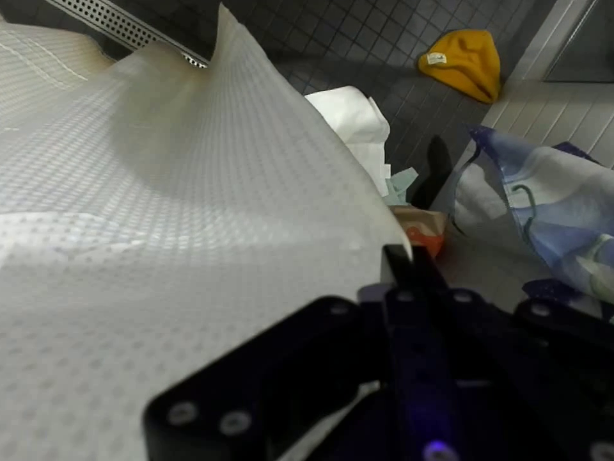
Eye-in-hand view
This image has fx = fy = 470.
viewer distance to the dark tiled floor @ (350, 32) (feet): 4.0
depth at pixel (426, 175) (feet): 4.6
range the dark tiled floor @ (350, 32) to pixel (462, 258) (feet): 2.2
